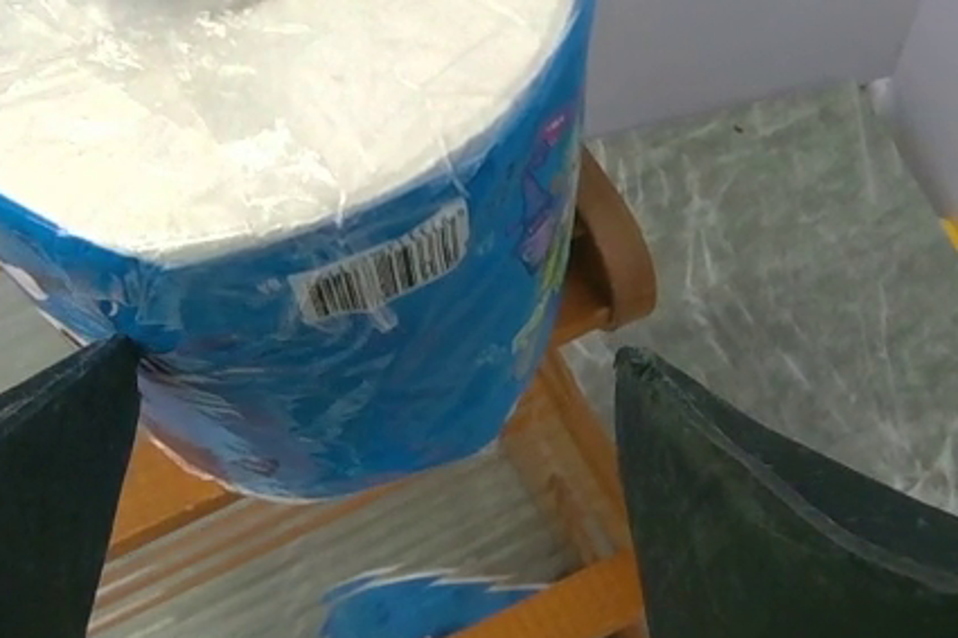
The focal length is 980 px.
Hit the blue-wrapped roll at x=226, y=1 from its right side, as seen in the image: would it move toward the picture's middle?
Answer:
no
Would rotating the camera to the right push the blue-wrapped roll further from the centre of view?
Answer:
yes
